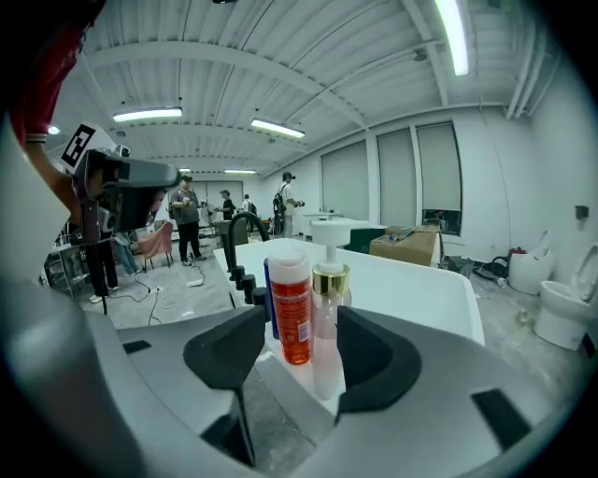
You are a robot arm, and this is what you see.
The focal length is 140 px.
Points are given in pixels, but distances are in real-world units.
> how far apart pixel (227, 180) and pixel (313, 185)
About 352 cm
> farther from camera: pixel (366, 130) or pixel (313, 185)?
Pixel (313, 185)
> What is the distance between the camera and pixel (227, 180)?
About 514 cm
